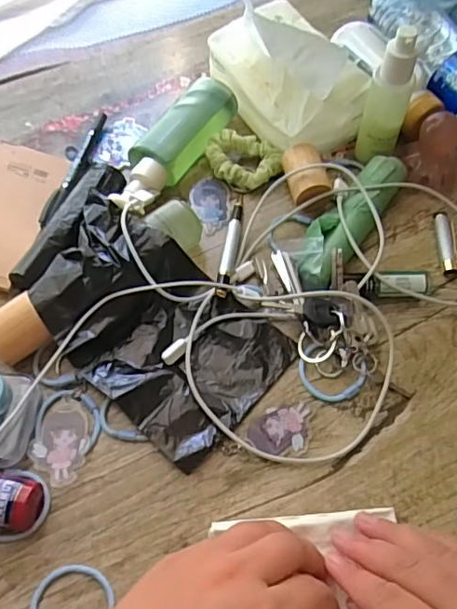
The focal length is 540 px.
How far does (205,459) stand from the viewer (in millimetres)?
367

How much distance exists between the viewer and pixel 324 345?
0.393 m

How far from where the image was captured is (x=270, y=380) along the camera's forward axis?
39.2 cm

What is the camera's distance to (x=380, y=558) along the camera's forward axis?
29.8 cm

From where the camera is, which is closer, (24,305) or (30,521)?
(30,521)

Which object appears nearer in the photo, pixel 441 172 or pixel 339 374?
pixel 339 374

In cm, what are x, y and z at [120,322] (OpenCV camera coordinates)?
(-7.9, 1.3, 40.2)

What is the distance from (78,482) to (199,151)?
0.963ft

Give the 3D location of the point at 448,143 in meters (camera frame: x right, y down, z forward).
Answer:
(0.183, -0.134, 0.448)

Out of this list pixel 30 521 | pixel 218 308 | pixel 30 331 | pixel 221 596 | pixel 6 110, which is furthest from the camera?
pixel 6 110

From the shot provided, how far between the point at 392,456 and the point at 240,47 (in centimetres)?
37.8

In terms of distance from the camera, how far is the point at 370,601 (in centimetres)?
28.1

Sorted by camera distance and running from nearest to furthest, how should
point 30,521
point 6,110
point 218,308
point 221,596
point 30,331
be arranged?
point 221,596
point 30,521
point 30,331
point 218,308
point 6,110

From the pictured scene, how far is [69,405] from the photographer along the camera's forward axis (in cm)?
38.6

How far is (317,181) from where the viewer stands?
17.70 inches

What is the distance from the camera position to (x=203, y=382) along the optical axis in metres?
0.394

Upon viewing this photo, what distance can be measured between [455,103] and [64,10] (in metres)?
0.690

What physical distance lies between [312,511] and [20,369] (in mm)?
230

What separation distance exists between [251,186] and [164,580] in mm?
319

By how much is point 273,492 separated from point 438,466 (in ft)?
0.365

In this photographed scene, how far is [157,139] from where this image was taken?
0.472 metres

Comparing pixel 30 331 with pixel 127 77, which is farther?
pixel 127 77

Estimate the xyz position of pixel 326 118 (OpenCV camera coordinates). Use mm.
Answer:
(84, -160, 464)
